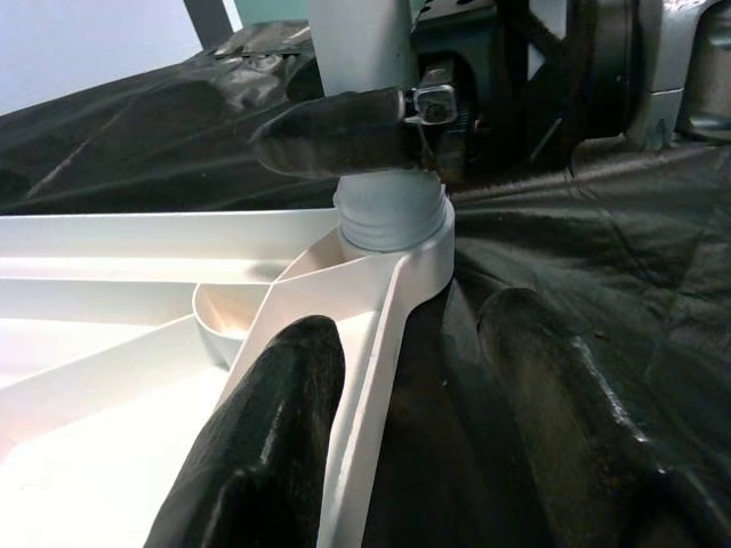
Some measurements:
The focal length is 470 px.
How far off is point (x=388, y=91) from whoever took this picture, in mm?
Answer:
134 mm
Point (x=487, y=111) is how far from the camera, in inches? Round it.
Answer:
5 in
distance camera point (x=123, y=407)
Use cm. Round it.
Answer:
19 cm
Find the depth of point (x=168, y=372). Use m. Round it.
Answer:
0.19 m
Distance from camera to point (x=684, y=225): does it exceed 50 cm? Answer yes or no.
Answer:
no
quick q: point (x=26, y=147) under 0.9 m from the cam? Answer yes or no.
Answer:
yes
